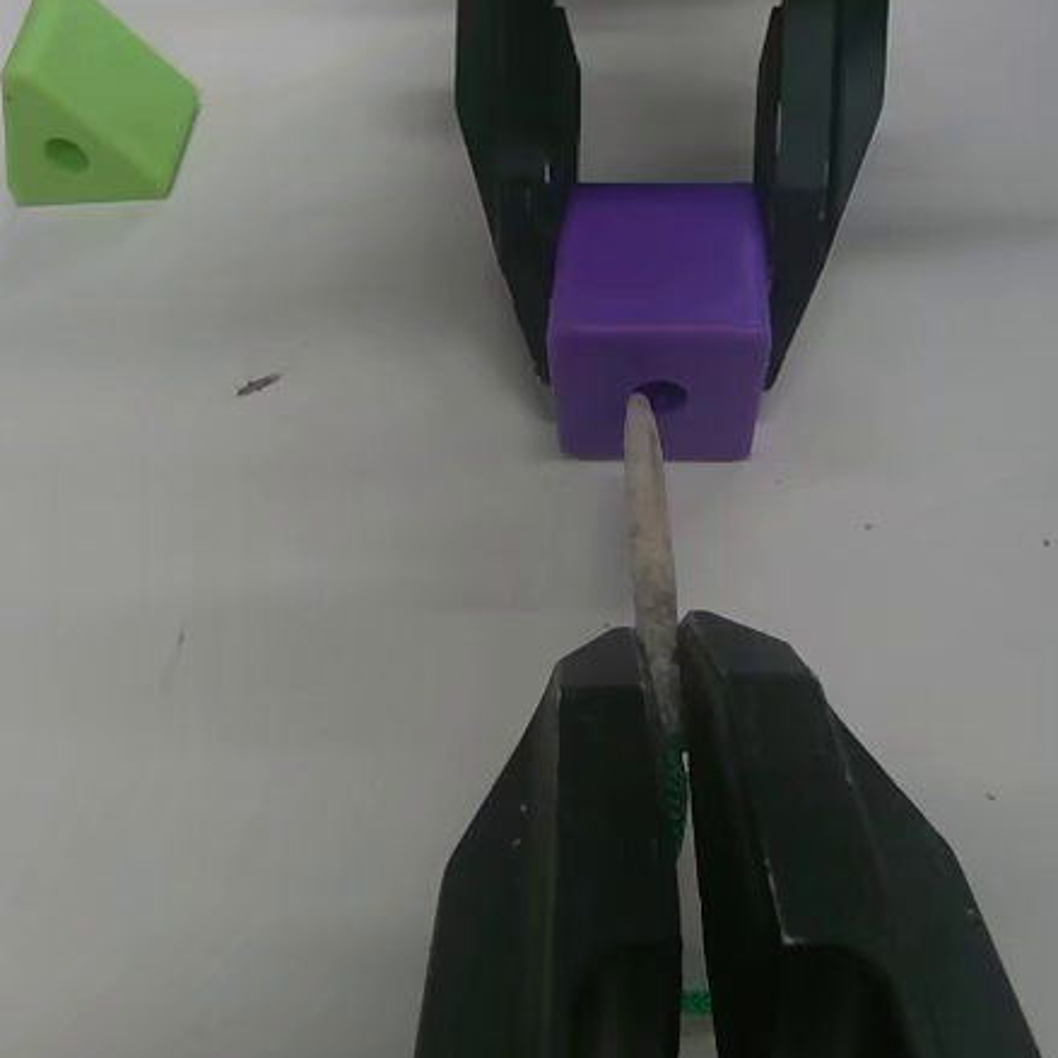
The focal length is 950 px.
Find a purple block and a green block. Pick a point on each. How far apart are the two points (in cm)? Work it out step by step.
Purple block: at (661, 302), depth ≈ 12.1 cm
Green block: at (100, 109), depth ≈ 16.7 cm
Offset in the image plane ≈ 10.7 cm
Depth offset = 16.7 − 12.1 = 4.6 cm
Total distance = √(offset in the image plane² + depth offset²) = √(10.7² + 4.6²) = 11.6 cm
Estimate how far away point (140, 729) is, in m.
0.12
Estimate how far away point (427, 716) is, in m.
0.12
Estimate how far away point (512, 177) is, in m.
0.13
